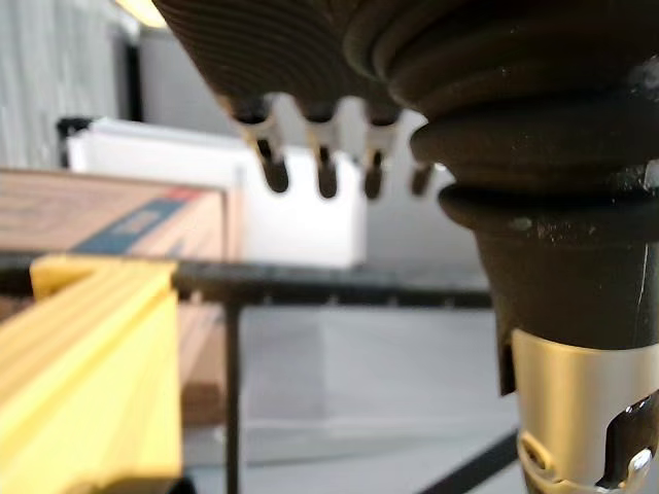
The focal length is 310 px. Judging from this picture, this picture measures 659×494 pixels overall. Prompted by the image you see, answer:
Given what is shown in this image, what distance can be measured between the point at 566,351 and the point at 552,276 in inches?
0.61

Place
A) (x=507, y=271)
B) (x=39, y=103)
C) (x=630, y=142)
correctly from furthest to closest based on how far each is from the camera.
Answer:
(x=39, y=103)
(x=507, y=271)
(x=630, y=142)

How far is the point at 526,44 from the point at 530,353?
0.062m

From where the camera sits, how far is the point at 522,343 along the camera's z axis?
73mm

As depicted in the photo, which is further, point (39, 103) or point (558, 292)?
point (39, 103)

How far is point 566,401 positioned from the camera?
0.067 m

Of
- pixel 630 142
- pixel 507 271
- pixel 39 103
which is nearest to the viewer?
pixel 630 142

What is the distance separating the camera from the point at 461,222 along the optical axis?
6.8 cm

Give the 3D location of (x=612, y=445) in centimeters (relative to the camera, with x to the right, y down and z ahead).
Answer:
(6.0, 4.2, 6.8)

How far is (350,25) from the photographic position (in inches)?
2.39

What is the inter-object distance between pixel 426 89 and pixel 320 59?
3.3 centimetres

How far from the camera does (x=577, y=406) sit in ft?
0.213

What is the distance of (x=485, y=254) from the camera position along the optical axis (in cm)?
7.1

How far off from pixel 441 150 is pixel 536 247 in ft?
0.086

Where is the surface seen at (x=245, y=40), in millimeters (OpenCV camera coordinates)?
(-23, -52, 76)

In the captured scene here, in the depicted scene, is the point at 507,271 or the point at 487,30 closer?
the point at 487,30

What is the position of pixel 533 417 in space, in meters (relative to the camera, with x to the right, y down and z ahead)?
(0.046, 0.039, 0.075)

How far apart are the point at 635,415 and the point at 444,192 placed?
6.0 centimetres

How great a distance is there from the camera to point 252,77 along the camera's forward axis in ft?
0.285

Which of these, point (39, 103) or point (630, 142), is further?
point (39, 103)

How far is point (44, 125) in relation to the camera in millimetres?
953

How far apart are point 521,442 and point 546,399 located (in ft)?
0.095

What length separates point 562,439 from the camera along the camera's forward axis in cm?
7.1
